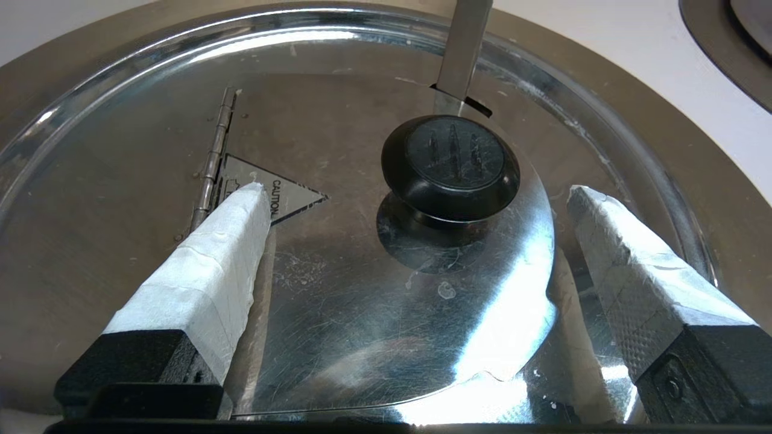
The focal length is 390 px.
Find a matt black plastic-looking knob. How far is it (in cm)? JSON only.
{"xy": [449, 163], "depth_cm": 12.9}
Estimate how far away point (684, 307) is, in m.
0.08
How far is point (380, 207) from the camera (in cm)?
15.1
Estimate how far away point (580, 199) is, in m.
0.12
